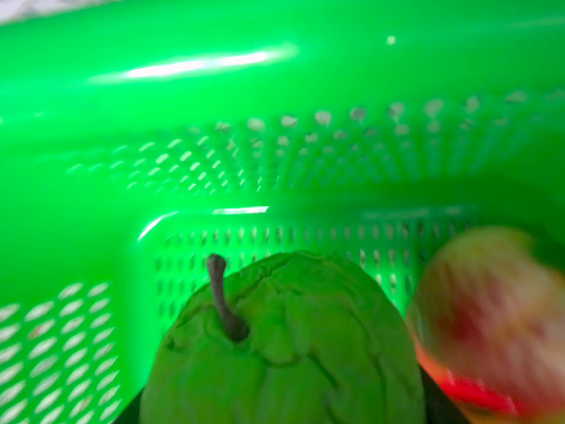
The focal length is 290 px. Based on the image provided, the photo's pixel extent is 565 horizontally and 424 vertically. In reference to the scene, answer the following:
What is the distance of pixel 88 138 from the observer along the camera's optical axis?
0.209ft

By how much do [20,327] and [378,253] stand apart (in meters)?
0.148

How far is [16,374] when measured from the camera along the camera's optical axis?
0.116 meters

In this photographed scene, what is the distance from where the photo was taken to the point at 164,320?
0.525 ft

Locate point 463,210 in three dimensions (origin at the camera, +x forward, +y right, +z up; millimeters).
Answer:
(125, 80, 1)

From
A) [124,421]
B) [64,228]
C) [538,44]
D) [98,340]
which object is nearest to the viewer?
[538,44]

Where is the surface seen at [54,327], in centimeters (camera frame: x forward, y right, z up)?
(12.8, -9.6, -4.6)

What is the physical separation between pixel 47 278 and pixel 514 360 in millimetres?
165

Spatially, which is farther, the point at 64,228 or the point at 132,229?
the point at 132,229

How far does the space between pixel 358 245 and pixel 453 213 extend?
0.043 m

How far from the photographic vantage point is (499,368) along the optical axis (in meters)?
0.082

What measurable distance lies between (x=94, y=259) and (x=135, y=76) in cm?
11.6

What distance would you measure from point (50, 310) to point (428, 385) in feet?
0.472

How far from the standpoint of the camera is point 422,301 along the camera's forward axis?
0.103 meters

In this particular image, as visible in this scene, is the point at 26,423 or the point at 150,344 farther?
the point at 150,344

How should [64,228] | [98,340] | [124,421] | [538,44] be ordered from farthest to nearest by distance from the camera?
[98,340] → [64,228] → [124,421] → [538,44]

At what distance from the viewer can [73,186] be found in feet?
0.318

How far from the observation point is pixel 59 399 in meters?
0.130

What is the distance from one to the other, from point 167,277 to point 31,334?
0.055m

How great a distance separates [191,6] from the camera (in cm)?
4.6

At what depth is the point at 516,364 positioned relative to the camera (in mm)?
80

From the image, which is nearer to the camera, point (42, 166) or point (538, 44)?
point (538, 44)

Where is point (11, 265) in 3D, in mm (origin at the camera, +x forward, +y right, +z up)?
(107, -96, -17)
